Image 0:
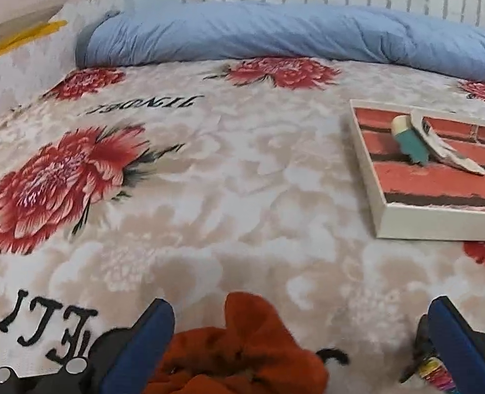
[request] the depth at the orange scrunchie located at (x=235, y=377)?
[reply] 0.126 metres
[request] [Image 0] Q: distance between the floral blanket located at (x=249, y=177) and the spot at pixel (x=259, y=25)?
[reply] 0.605 metres
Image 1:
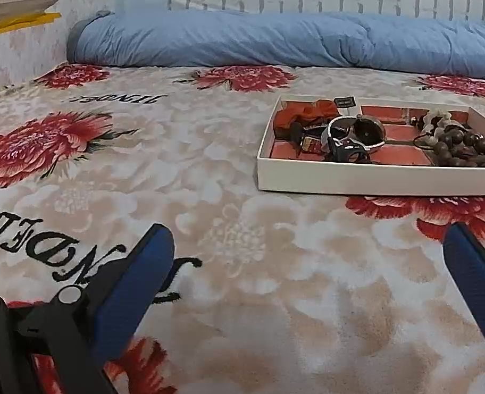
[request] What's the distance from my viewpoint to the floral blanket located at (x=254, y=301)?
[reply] 0.214 metres
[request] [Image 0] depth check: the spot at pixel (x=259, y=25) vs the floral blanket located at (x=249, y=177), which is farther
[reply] the spot at pixel (x=259, y=25)
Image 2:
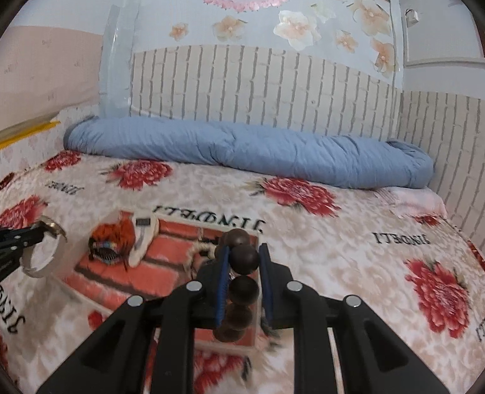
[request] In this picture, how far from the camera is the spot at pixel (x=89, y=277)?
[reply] 0.237 metres
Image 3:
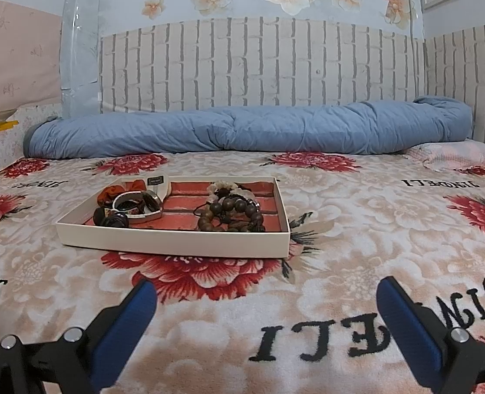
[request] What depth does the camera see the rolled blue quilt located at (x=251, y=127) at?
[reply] 0.909 metres
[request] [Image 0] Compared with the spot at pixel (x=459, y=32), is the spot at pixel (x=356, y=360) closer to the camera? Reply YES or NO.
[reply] YES
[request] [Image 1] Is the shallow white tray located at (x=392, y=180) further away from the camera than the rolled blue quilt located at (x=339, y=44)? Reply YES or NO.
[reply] NO
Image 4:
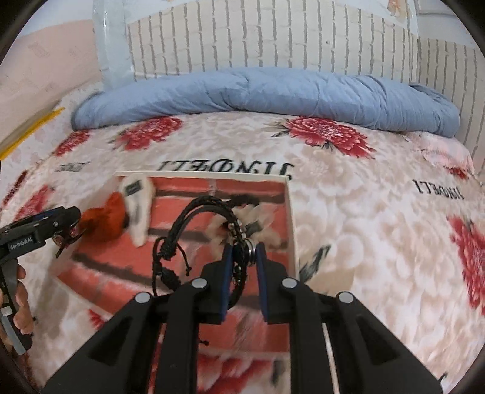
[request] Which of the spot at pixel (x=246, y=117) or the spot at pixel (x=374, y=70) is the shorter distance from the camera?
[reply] the spot at pixel (x=246, y=117)
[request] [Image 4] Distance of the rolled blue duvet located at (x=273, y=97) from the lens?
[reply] 0.555 metres
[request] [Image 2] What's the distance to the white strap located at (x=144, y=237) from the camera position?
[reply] 0.332 metres
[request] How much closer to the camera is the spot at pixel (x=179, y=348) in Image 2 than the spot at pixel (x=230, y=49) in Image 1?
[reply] 0.820 metres
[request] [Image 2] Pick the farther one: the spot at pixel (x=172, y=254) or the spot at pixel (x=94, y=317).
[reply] the spot at pixel (x=172, y=254)
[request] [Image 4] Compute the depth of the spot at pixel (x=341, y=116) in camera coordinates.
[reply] 0.536 metres
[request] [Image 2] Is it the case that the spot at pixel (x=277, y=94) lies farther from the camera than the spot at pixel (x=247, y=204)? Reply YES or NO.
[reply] YES
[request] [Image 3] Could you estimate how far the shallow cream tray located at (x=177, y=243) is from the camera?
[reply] 0.312 metres
